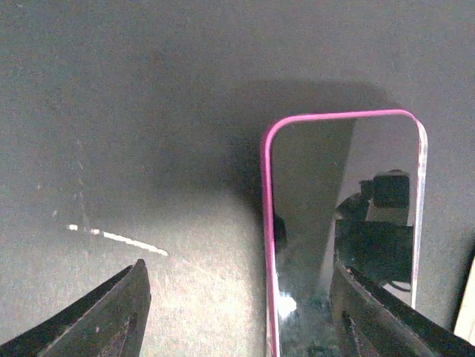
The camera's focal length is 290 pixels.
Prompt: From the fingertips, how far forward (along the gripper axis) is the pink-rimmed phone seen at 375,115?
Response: 6.5 centimetres.

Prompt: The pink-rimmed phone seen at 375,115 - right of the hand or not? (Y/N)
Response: Y.

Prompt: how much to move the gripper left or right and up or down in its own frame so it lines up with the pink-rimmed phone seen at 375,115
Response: Right 6.3 centimetres and up 4.0 centimetres.

